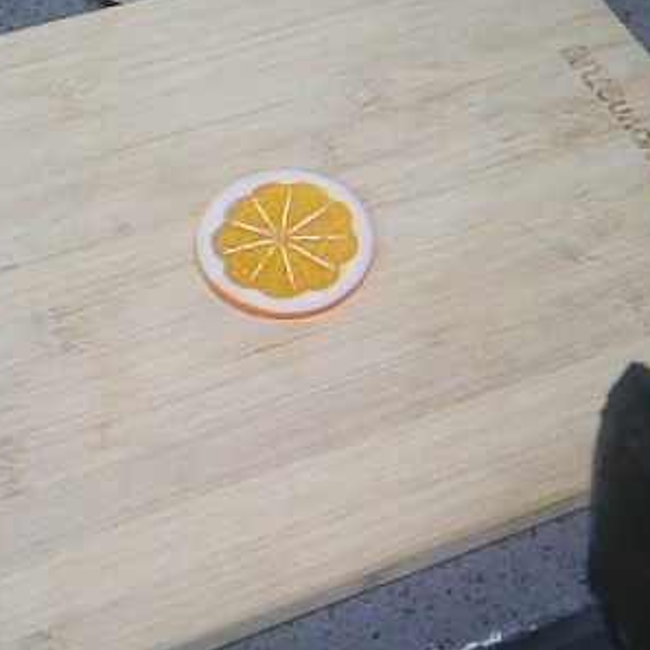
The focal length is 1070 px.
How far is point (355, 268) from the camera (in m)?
0.338
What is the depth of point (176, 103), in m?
0.387
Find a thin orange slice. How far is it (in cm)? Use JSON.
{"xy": [285, 241], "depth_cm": 34.4}
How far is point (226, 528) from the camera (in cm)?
29.1
